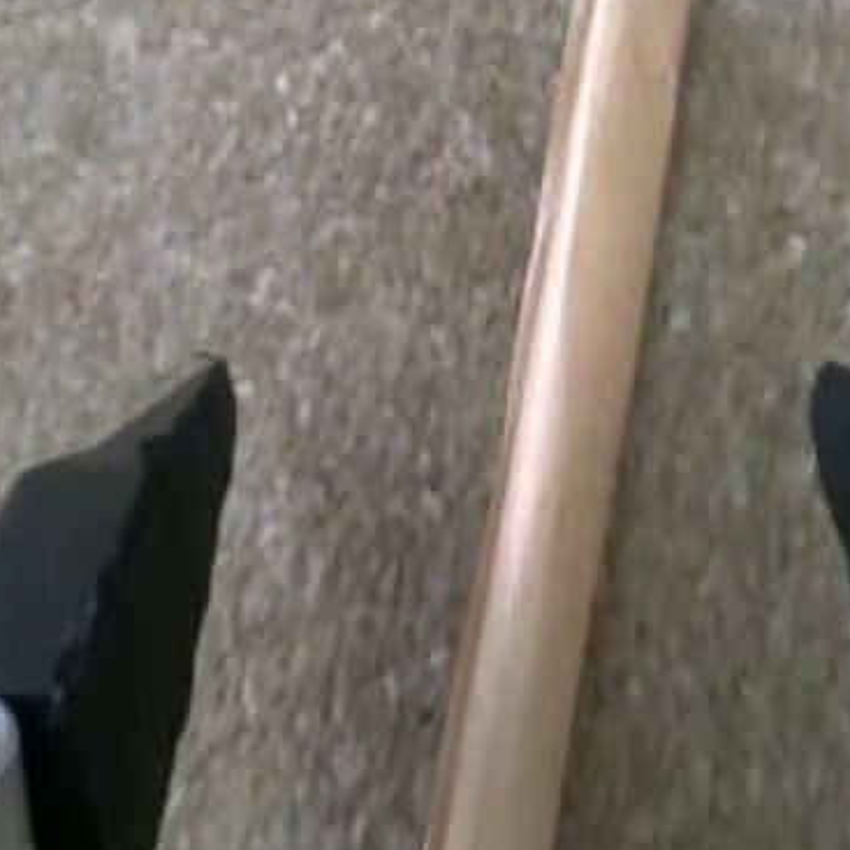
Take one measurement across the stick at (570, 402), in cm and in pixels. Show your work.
Actual size ≈ 1.4 cm
Opposite edges: (508, 391), (629, 413)
Size in pixels = √((629 − 508)² + (413 − 391)²) = 123 px
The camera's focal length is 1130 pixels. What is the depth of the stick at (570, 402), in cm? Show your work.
Depth = focal length × actual size / size in pixels = 1130 × 1.4 / 123 = 12.9 cm
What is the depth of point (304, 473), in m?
0.142
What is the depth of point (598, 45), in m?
0.139
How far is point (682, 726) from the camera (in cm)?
12.6
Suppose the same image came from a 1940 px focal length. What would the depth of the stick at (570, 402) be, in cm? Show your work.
Depth = focal length × actual size / size in pixels = 1940 × 1.4 / 123 = 22.1 cm
